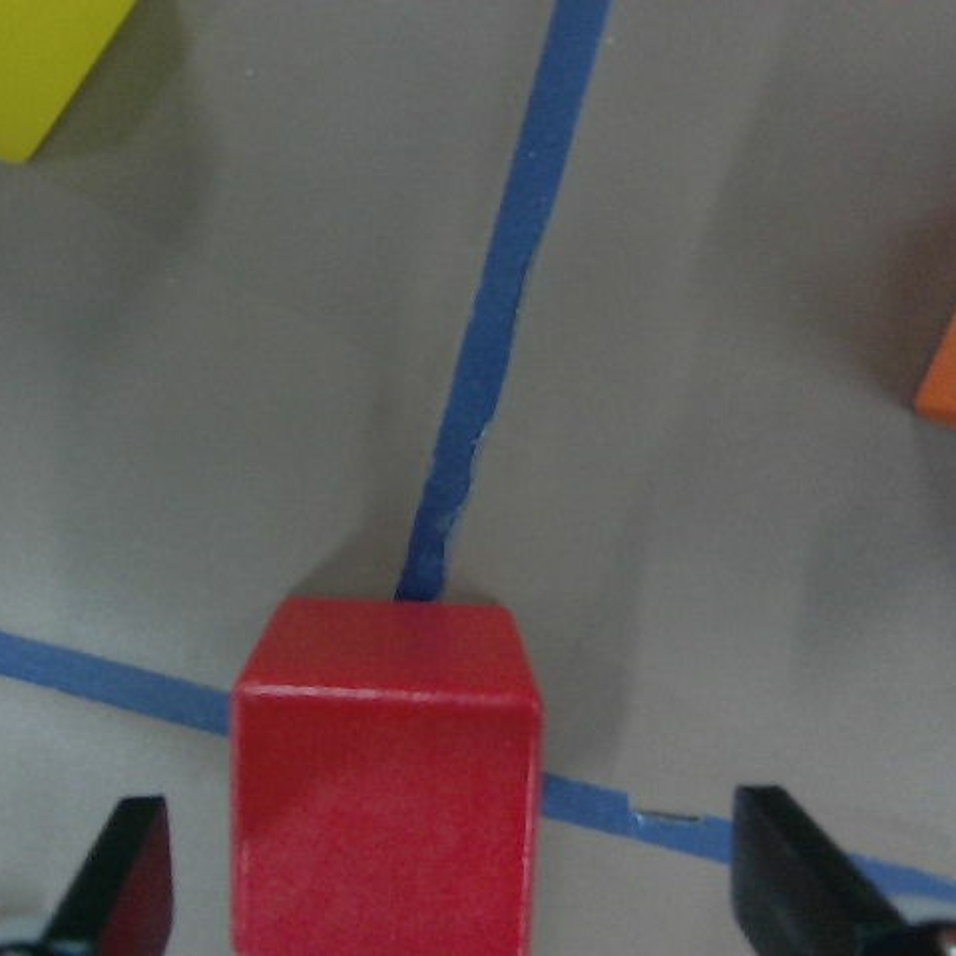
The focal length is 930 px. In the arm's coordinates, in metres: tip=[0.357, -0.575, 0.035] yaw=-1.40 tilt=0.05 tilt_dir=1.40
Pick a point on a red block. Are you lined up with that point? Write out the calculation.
Red block: at (389, 787)
Spot straight below the gripper: (444, 811)
Offset right in the picture ≈ -0.009 m
Offset up in the picture ≈ 0.011 m
Picture right, in the arm's axes = (cos(yaw), sin(yaw)) = (cos(-1.40), sin(-1.40)) = (0.170, -0.985)
Picture up, in the arm's axes = (-sin(yaw), cos(yaw)) = (0.985, 0.170)
Move = offset right · picture right + offset up · picture up = -0.009 · (0.170, -0.985) + 0.011 · (0.985, 0.170) = (0.009, 0.011) m
New position = tip + move = (0.357, -0.575) + (0.009, 0.011) = (0.366, -0.564) m
Distance to move = √(0.009² + 0.011²) = 0.014 m
Lined up (within 0.02 m)? 0.014 < 0.02, so yes
